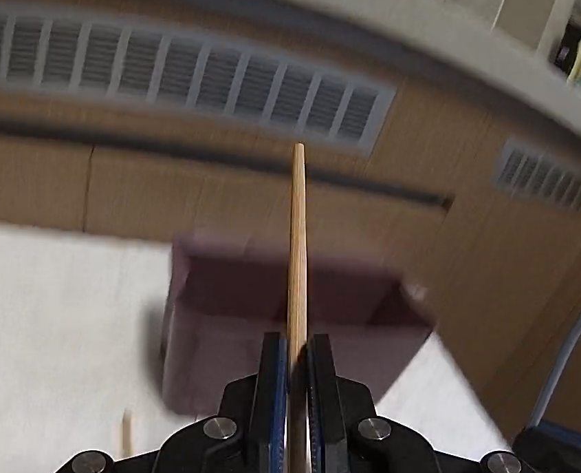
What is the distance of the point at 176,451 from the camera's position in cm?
7.3

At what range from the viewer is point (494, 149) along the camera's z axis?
0.507 meters

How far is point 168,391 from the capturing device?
0.896 feet

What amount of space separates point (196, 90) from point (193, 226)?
15.1cm

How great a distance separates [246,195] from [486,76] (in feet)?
0.988

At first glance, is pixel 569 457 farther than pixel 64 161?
No

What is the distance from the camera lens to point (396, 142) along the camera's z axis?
1.517 feet

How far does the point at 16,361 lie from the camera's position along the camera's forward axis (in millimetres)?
262

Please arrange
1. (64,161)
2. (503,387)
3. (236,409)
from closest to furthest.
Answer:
1. (236,409)
2. (64,161)
3. (503,387)

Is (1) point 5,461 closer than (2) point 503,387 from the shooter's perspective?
Yes

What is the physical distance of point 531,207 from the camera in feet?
1.945

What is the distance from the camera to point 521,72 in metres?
0.421

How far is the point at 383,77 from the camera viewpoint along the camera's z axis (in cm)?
41.3

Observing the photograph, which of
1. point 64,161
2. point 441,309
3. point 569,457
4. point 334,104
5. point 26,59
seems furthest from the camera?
point 441,309

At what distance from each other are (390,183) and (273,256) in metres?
0.238

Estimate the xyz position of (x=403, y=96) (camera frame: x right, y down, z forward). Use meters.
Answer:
(0.124, -0.152, 0.432)

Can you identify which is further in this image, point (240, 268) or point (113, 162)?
point (113, 162)

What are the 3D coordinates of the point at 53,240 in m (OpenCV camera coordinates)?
(-0.245, 0.005, 0.391)

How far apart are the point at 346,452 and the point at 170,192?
385 mm

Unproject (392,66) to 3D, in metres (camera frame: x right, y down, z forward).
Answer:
(0.107, -0.178, 0.409)

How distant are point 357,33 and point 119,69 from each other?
23.0 centimetres

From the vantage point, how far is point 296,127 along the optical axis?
420 millimetres

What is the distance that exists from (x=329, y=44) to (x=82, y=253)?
1.052 feet
